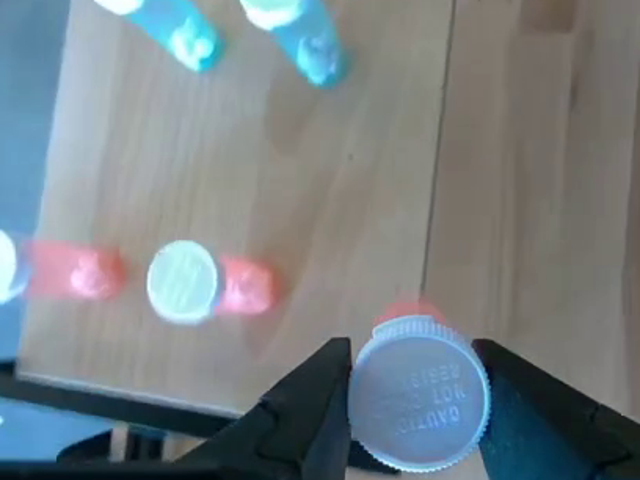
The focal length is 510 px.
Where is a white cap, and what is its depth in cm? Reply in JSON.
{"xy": [184, 272], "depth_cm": 16.9}
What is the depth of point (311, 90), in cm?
22.6
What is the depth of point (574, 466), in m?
0.06
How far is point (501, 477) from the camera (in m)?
0.09
